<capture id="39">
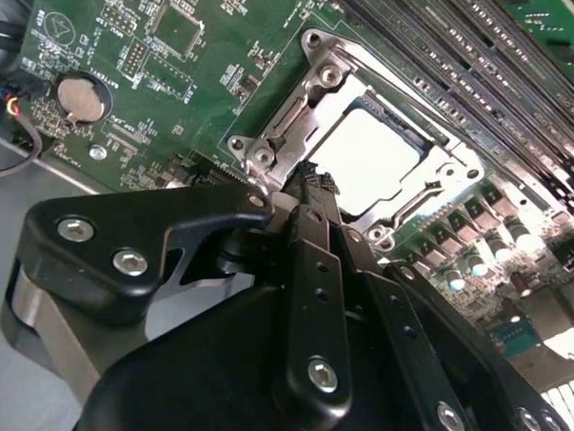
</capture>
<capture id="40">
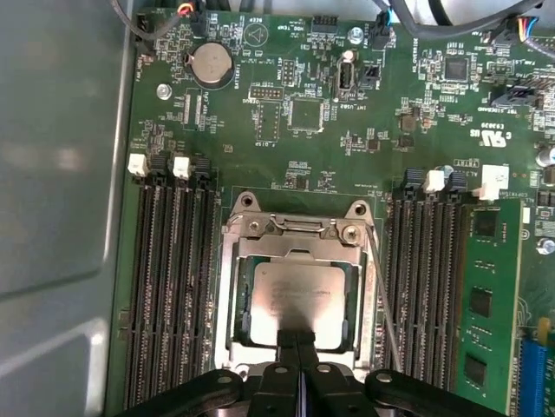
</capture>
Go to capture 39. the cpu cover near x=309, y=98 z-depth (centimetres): 15.4
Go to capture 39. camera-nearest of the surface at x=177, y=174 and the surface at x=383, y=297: surface at x=383, y=297
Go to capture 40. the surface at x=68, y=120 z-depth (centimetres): 13.0
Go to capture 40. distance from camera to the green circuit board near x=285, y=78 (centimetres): 17.3
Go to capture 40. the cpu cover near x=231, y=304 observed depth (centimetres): 16.7
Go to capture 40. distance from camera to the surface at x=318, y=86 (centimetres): 17.2
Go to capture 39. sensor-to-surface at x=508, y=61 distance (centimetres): 14.3
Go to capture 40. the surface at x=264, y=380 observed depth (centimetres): 10.4
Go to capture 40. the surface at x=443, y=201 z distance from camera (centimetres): 16.3
